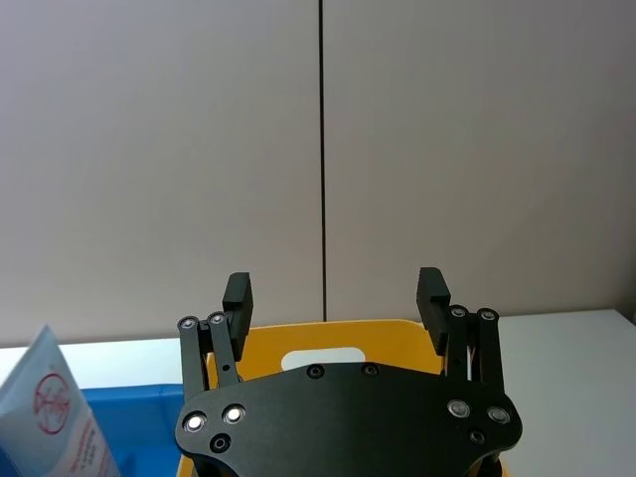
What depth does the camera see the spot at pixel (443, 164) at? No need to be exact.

about 44 centimeters

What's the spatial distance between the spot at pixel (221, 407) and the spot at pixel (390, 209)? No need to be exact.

about 38 centimeters

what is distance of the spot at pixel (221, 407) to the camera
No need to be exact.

about 11 centimeters

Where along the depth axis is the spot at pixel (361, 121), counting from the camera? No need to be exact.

about 41 centimeters

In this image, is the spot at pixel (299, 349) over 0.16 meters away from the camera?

yes

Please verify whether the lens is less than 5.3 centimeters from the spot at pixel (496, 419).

no

